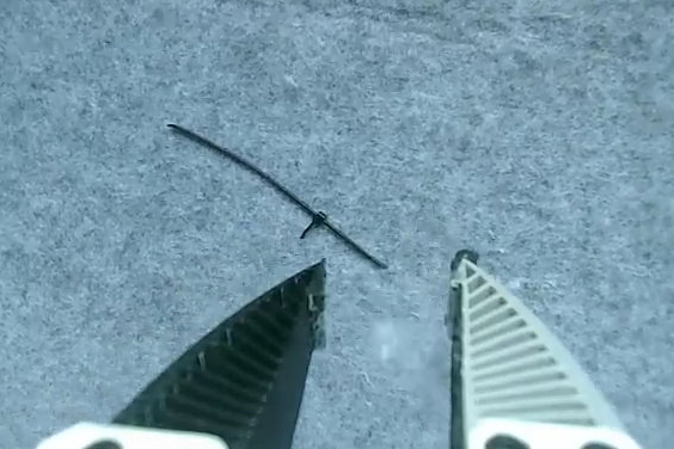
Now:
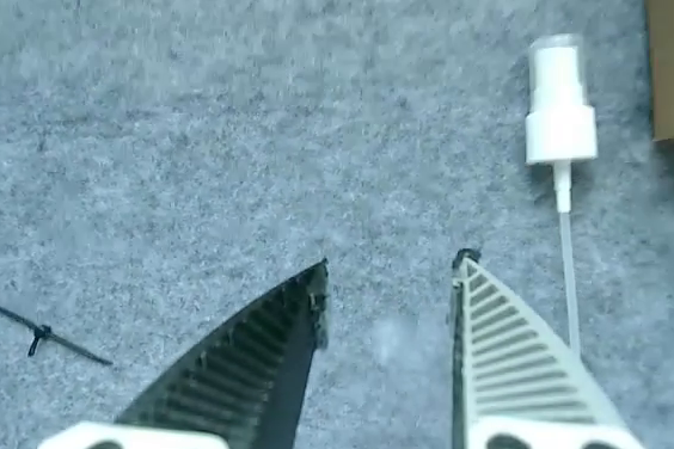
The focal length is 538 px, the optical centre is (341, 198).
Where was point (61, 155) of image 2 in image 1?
[385, 46]
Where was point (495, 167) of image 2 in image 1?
out of view
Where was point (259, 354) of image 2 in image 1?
on the gripper
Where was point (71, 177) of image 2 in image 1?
[388, 73]
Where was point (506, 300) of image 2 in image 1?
on the gripper
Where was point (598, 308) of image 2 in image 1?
out of view
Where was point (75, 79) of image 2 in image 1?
out of view
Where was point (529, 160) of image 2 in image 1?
out of view
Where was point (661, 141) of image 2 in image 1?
out of view
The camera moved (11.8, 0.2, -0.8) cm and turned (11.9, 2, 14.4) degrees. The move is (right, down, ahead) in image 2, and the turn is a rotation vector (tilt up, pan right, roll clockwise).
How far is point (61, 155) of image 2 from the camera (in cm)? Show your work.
Same point in image 1: (385, 46)
Lens distortion: small
With the camera's turn undone = (385, 46) rotated by (-11.9, -2, -14.4) degrees = (341, 157)
Parallax in x = 341 - 61 = 280 px
Pixels from centre = 341 - 341 = 0 px
Depth = (focal length * move right - pixels from centre * move ahead) / parallax = (538 * 11.8 - 0 * (-0.8)) / 280 = (6348.4 - 0) / 280 = 6348.4 / 280 = 22.7 cm
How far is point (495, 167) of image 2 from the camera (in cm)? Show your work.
Same point in image 1: out of view, so can't triangulate
Depth by eye ~ 20.2 cm
